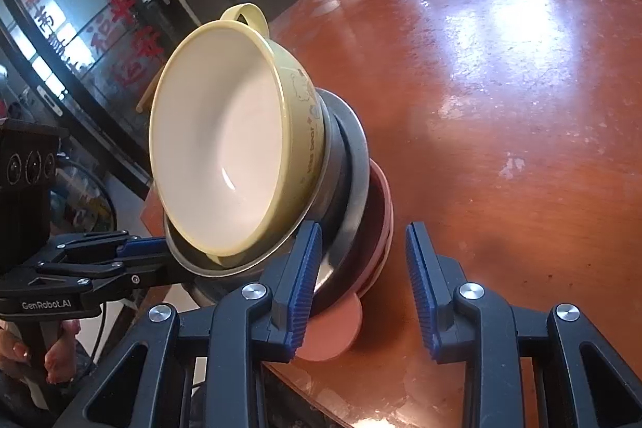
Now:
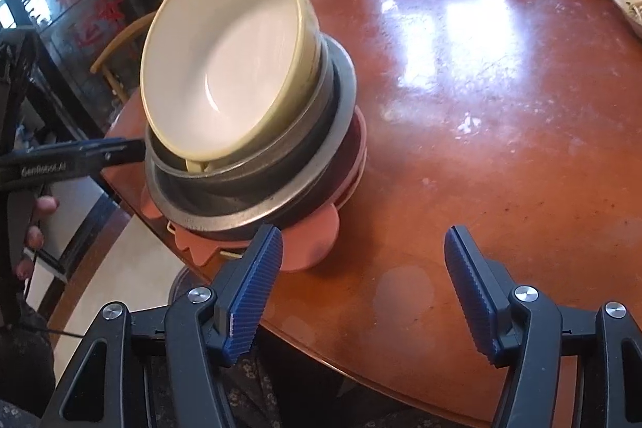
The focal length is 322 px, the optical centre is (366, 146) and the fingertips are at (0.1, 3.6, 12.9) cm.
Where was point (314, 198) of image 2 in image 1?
[337, 287]
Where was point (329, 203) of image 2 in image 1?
[351, 292]
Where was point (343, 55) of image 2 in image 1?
[351, 116]
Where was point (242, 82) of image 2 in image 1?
[253, 157]
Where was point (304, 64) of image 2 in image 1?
[299, 158]
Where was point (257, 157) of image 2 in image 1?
[272, 254]
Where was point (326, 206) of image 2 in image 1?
[348, 296]
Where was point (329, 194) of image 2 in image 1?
[352, 282]
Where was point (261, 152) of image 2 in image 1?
[275, 249]
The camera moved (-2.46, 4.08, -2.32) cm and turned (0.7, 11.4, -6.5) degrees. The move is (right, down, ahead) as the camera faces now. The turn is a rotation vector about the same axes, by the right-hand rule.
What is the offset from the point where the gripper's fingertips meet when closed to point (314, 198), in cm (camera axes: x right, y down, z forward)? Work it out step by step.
Same point in image 1: (337, 287)
Lens distortion: too large to triangulate
Estimated depth ≈ 15.9 cm
Right of the camera = (x − centre x) × depth / focal length = (314 − 366) × 15.9 / 322 = -2.6 cm
Down from the camera = (y − centre y) × depth / focal length = (198 − 146) × 15.9 / 322 = 2.6 cm
From the fingertips = (right, down, depth) − fingertips = (-2.6, 2.6, 15.9) − (0.1, 3.6, 12.9) = (-2.7, -1.0, 3.0) cm
If I closed now, would that point be between the fingertips? no
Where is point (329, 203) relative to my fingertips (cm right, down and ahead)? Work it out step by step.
Same point in image 1: (351, 292)
Lens distortion: too large to triangulate
Estimated depth ≈ 16.1 cm
Right of the camera = (x − centre x) × depth / focal length = (329 − 366) × 16.1 / 322 = -1.9 cm
Down from the camera = (y − centre y) × depth / focal length = (203 − 146) × 16.1 / 322 = 2.9 cm
From the fingertips = (right, down, depth) − fingertips = (-1.9, 2.9, 16.1) − (0.1, 3.6, 12.9) = (-2.0, -0.7, 3.2) cm
If I closed now, would that point be between the fingertips? no
